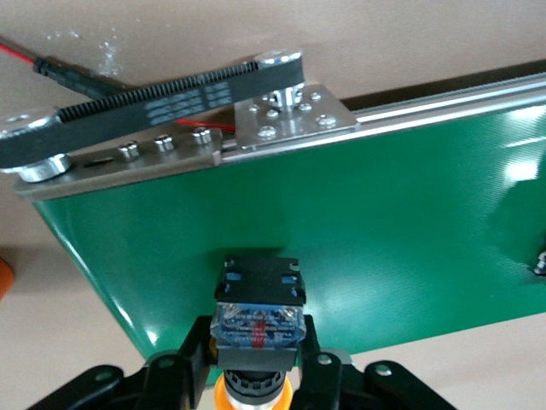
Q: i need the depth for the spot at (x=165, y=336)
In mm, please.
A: 177
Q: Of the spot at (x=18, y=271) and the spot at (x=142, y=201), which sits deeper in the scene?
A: spot at (x=18, y=271)
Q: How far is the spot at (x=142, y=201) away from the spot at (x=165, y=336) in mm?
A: 86
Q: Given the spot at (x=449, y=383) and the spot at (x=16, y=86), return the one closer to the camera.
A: spot at (x=16, y=86)
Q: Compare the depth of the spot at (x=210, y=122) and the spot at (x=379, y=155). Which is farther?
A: spot at (x=210, y=122)
